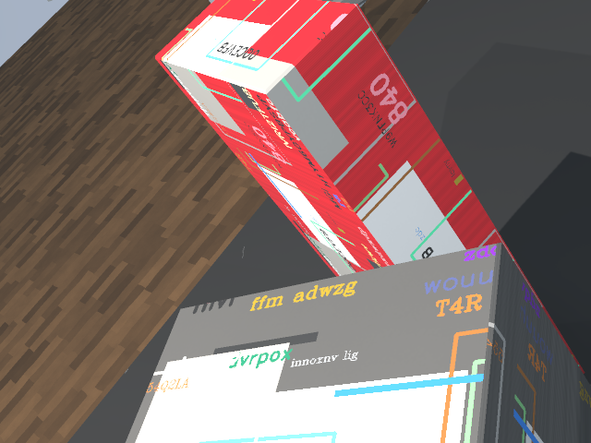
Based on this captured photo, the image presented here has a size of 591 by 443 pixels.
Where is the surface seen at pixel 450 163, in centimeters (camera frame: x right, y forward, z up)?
(5.1, 25.7, 1.9)

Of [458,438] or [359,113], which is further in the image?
[359,113]

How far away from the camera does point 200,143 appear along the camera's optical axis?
2.18m

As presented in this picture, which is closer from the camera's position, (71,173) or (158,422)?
(158,422)

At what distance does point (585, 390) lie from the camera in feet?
0.64

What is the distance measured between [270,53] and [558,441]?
0.13 metres

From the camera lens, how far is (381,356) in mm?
163

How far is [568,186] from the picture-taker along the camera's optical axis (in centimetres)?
40.5

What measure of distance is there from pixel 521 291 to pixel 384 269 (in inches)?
1.20

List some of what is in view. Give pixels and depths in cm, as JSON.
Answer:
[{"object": "box", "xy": [329, 131], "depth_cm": 23.0}]

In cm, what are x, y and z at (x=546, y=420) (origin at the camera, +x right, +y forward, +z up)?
(5.3, 16.6, -4.2)

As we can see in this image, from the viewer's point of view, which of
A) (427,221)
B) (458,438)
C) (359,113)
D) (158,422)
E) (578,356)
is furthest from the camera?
(578,356)

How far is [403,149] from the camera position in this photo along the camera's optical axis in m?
0.24

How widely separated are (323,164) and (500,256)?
0.08 metres

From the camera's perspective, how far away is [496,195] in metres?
0.43

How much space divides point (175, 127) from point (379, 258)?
2.14 metres

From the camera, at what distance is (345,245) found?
29.2cm

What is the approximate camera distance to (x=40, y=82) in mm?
3556
